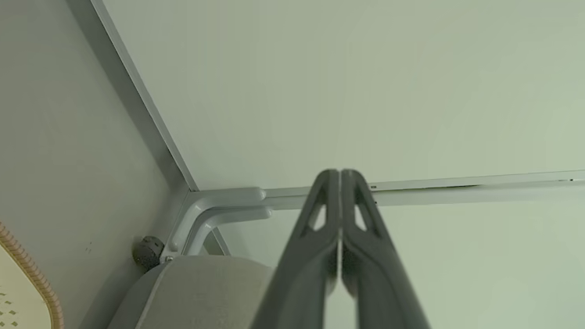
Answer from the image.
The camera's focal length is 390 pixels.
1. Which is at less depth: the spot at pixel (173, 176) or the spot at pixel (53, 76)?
the spot at pixel (53, 76)
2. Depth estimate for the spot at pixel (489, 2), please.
approximately 56.0 centimeters
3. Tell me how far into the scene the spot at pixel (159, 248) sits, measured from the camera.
approximately 82.4 centimeters
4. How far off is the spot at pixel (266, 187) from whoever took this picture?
approximately 90.1 centimeters
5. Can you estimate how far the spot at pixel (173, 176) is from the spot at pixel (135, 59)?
approximately 33.4 centimeters
